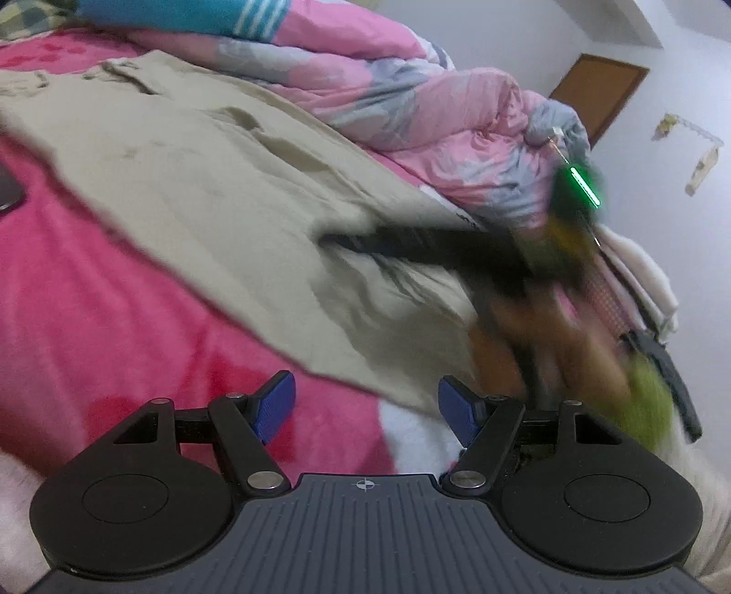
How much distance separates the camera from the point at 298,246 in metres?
0.232

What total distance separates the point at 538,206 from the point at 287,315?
67.9 cm

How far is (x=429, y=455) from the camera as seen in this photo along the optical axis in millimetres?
170

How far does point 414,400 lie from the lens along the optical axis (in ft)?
0.623

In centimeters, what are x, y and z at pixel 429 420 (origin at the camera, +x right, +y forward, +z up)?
(3.6, 18.7, -6.8)

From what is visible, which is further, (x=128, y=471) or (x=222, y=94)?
(x=222, y=94)

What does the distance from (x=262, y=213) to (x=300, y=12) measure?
483 millimetres

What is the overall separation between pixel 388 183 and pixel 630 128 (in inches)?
83.19

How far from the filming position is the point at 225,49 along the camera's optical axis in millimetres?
422

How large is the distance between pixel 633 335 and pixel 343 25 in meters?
0.803

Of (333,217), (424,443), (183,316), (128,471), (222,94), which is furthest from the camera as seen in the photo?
(222,94)

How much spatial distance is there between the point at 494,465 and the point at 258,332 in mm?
128

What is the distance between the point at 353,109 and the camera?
51.3 centimetres

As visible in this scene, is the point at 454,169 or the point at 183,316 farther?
the point at 454,169

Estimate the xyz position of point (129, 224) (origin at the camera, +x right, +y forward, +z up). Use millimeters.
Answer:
(-129, 150, 42)

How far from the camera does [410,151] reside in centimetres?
62.3

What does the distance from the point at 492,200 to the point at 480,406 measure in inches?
24.89

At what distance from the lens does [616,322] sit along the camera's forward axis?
0.611m

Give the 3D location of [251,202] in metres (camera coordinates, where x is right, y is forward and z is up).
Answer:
(-0.085, 0.236, 0.073)

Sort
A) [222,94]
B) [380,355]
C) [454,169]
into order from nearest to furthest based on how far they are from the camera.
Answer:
[380,355] < [222,94] < [454,169]

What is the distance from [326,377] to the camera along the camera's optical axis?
169 millimetres

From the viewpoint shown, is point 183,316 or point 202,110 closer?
point 183,316

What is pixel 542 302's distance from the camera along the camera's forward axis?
178mm
